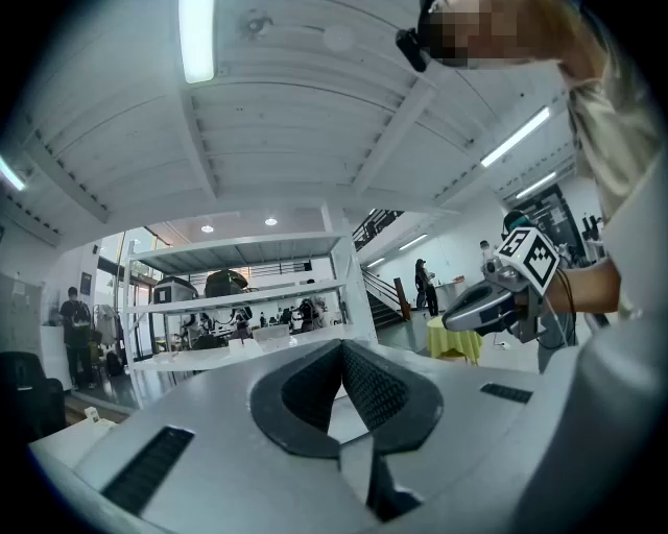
### Of the two, pixel <297, 180> and pixel <444, 269>, which is closest to the camera?
Pixel <297, 180>.

### Seen from the camera, which is farther off, pixel <468, 353> or pixel <319, 170>?
Pixel <319, 170>.

### What is the distance between the camera and pixel <397, 320>?
Roughly 4.39 metres.

### Estimate depth: pixel <392, 323>.
Roughly 4.27 metres.

### What's the distance from my viewpoint to pixel <318, 252>?
Roughly 1.84 metres.

### Based on this photo, what's the distance between pixel <468, 353> and pixel <297, 180>?
Roughly 3.00 metres.

